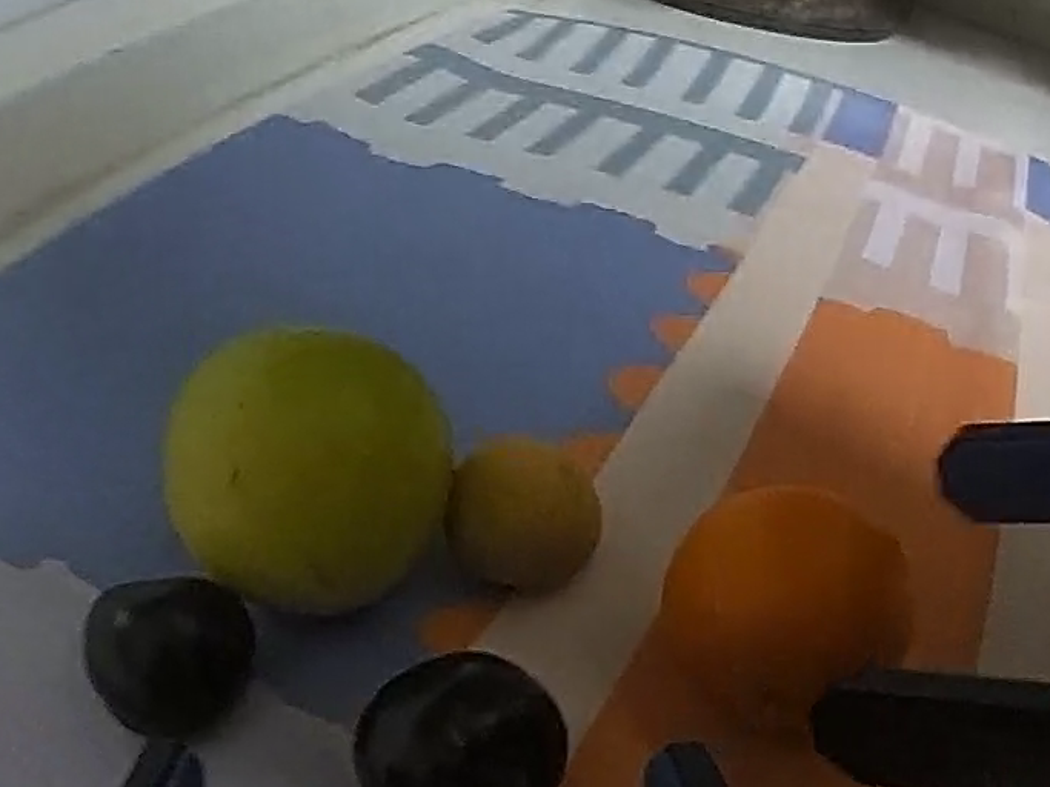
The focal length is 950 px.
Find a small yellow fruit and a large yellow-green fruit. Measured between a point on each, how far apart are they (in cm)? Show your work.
Small yellow fruit: pixel (523, 518), depth ≈ 16.0 cm
Large yellow-green fruit: pixel (309, 449), depth ≈ 14.3 cm
Difference across the image ≈ 3.6 cm
Depth difference = 16.0 − 14.3 = 1.7 cm
Distance = √(difference across the image² + depth difference²) = √(3.6² + 1.7²) = 4.0 cm
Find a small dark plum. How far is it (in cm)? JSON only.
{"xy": [463, 740], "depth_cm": 12.7}
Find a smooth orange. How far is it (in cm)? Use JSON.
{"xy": [787, 594], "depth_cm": 12.9}
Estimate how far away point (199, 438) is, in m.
0.147
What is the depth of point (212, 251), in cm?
25.9
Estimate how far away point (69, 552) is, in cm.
18.1
